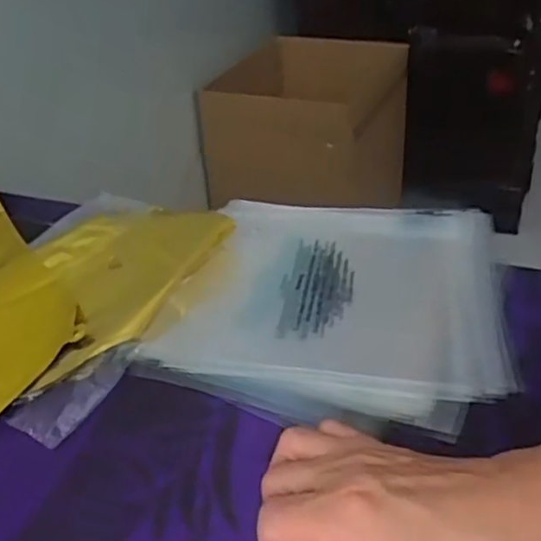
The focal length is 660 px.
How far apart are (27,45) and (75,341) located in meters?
1.373

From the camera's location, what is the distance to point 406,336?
45.0cm

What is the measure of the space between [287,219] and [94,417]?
24.1 cm

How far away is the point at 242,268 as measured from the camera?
515 millimetres

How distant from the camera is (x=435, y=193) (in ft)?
7.517

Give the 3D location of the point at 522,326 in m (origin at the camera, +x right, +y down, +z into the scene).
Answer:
(0.185, 0.041, 0.491)

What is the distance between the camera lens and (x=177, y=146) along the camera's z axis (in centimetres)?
166.9

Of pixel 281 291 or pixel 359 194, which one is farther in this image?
pixel 359 194

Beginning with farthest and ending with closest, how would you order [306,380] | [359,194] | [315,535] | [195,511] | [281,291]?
[359,194] → [281,291] → [306,380] → [195,511] → [315,535]

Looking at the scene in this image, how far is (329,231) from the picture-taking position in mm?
554

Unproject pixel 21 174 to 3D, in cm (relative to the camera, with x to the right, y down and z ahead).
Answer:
(-67.8, -26.2, 178.7)

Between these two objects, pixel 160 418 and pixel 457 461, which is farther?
pixel 160 418

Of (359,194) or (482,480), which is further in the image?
(359,194)

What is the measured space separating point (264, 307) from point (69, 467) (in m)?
0.176

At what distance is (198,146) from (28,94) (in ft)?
1.425

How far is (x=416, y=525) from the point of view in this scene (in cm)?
28.6

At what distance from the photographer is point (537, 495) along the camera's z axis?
291mm

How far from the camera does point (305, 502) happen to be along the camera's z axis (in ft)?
1.001

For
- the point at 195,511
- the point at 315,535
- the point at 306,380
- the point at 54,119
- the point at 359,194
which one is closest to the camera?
the point at 315,535

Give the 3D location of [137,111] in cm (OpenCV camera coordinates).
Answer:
(-32.2, -38.7, 160.2)

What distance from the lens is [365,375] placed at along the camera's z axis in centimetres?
41.9

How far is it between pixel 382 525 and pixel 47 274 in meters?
0.345

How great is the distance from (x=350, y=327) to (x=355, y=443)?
13.5cm
